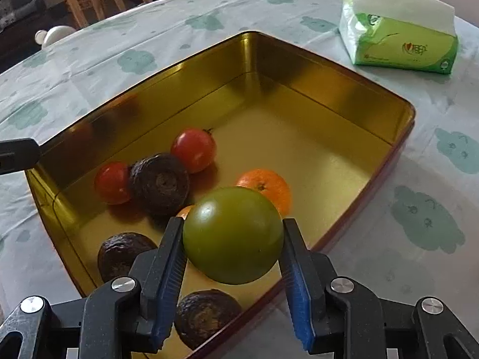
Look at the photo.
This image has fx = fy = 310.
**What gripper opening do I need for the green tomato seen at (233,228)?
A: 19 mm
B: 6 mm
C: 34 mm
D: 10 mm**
C

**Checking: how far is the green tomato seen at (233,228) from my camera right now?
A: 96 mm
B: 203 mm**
A

